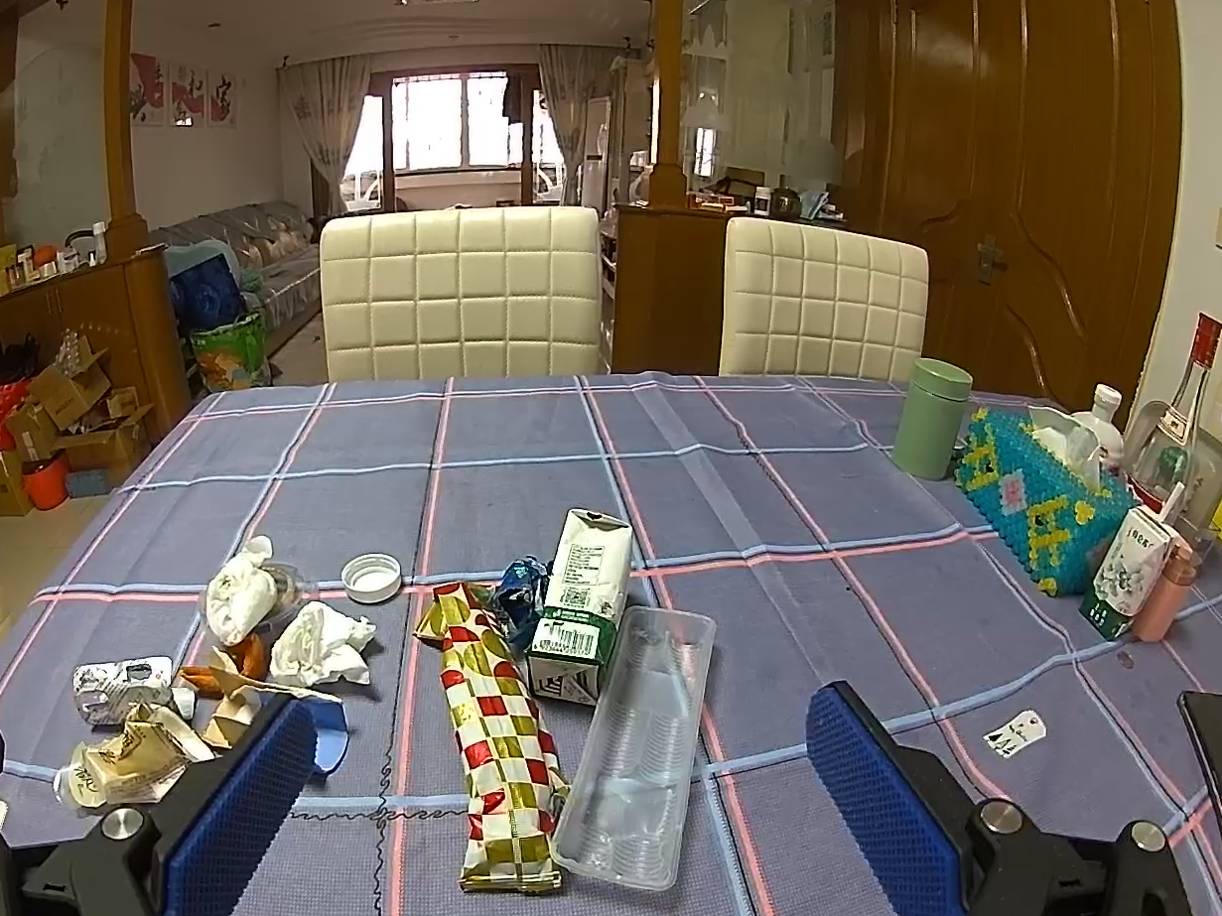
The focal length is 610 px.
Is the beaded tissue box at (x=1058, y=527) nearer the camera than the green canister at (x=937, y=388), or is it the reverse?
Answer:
The beaded tissue box sits closer.
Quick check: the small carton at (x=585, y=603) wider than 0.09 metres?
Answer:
no
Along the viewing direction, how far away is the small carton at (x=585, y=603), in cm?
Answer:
Maybe 31.0 centimetres.
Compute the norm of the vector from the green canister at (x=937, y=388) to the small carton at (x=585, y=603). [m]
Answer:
0.427 metres
